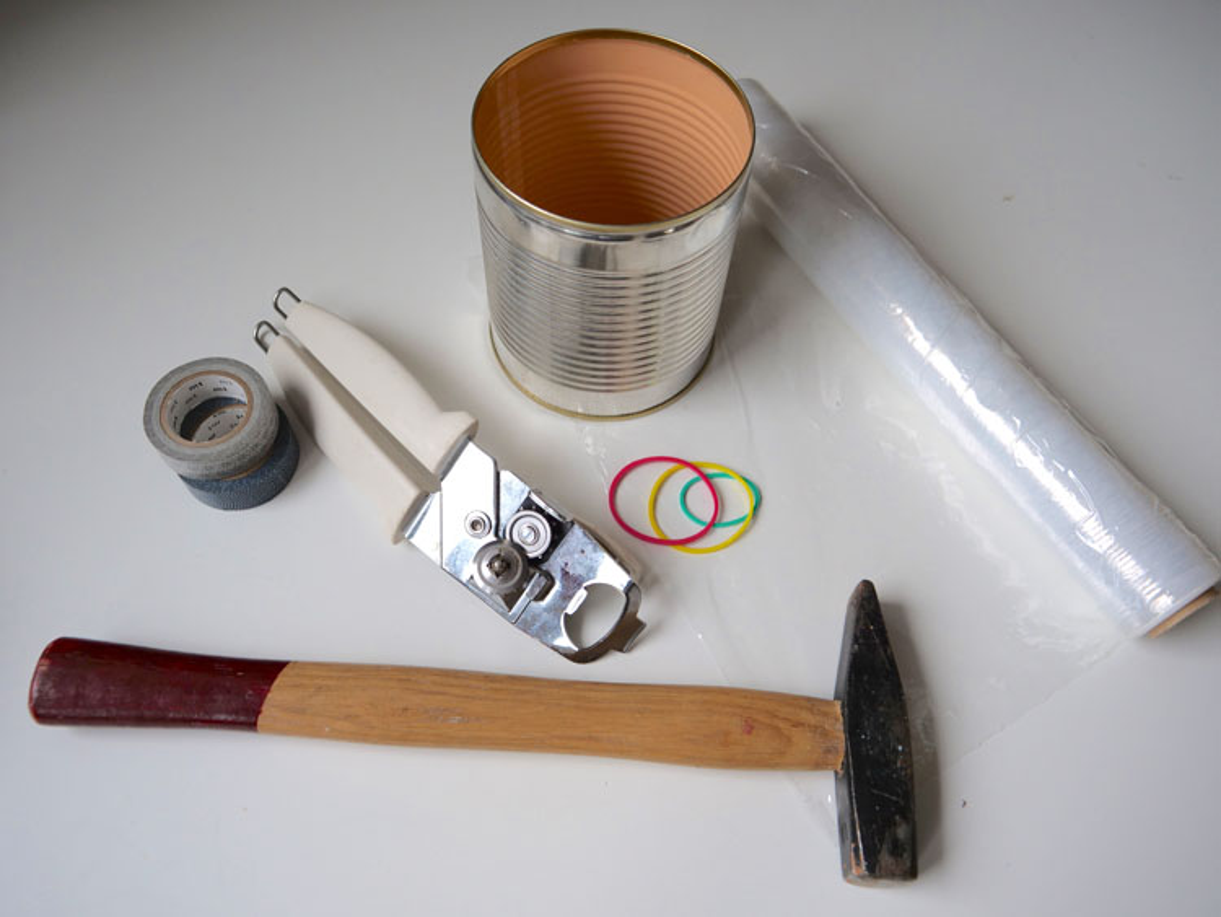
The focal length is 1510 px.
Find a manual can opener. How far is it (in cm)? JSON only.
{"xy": [443, 481], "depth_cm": 55.6}
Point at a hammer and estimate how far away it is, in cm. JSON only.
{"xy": [538, 717], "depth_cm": 51.6}
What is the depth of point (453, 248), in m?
0.658
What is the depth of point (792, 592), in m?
0.571
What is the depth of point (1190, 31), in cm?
75.6
